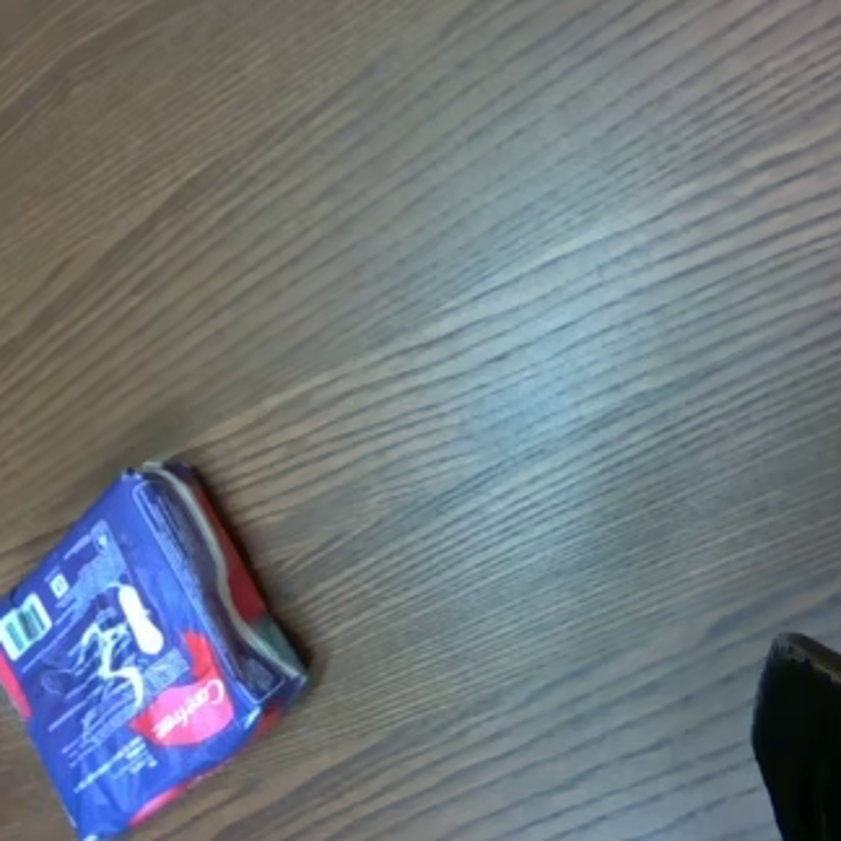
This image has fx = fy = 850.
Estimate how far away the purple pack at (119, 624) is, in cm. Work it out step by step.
True span ≈ 12.1 cm
Edge pixels: (67, 532), (204, 774)
Span in pixels = sqrt((204 - 67)^2 + (774 - 532)^2) = 278 px
Depth = focal length * true span / span in pixels = 850 * 12.1 / 278 = 37.0 cm
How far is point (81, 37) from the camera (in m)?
0.454
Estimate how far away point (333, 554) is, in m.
0.396
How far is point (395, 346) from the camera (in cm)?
38.8
